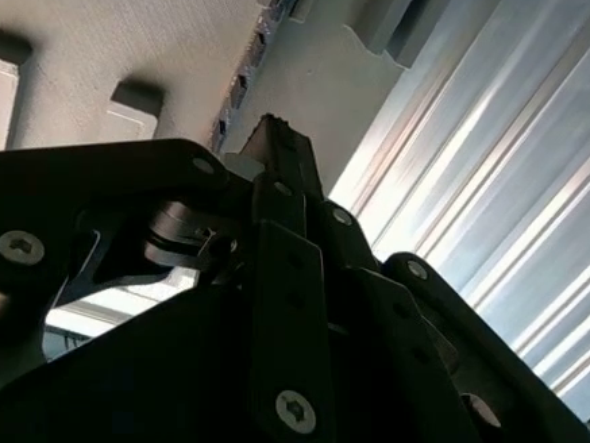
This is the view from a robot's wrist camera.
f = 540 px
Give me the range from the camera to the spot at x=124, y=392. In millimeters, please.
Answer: 66 millimeters, roughly.
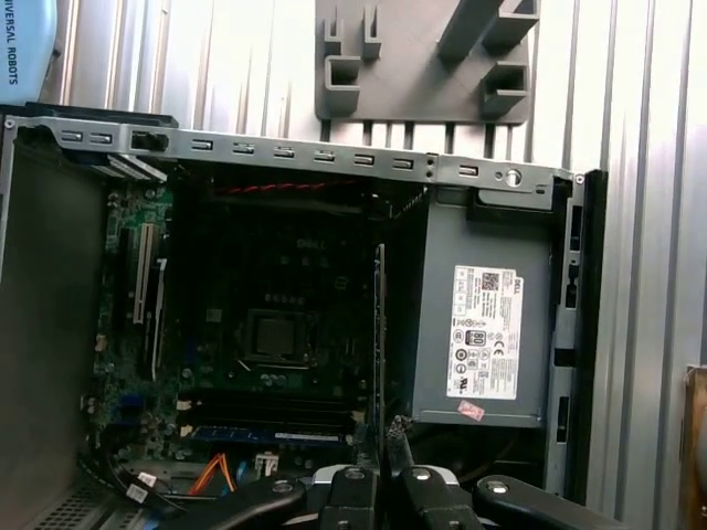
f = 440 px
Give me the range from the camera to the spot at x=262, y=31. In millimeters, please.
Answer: 410 millimeters, roughly.
